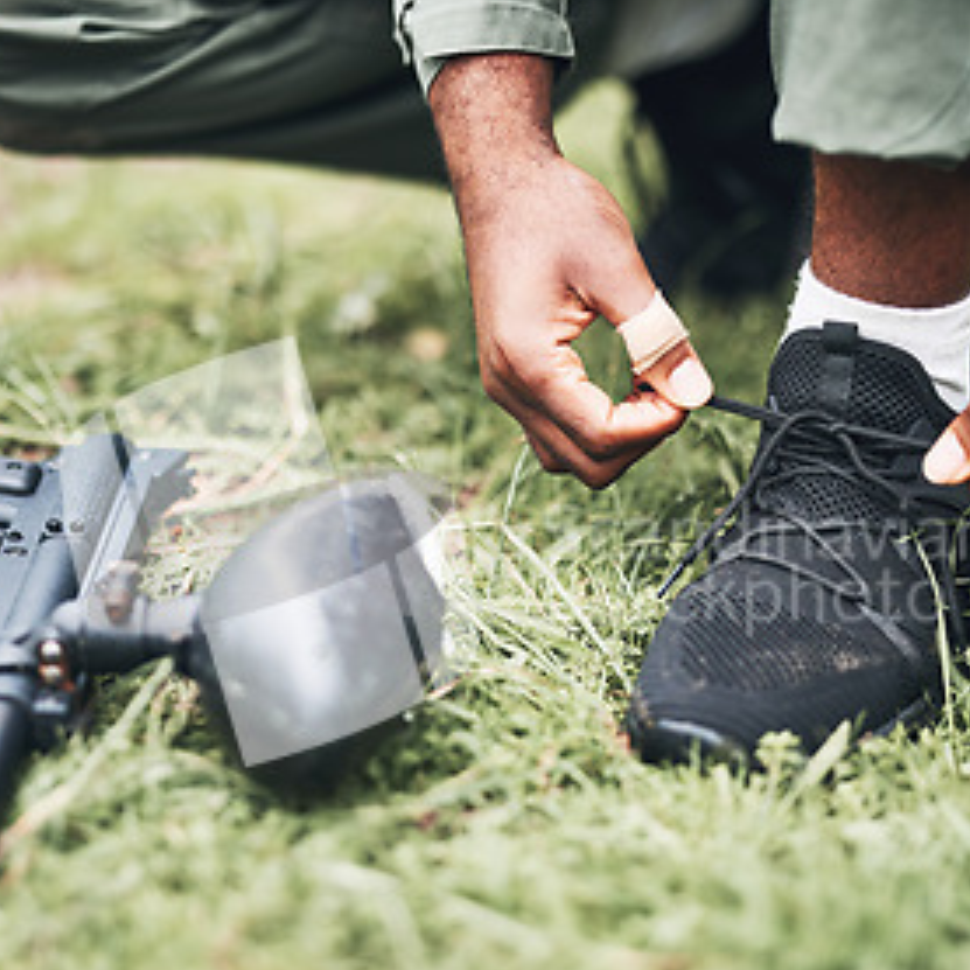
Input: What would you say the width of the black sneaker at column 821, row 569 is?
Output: approximately 12.2cm
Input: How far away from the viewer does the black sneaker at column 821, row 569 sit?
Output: approximately 77.2cm
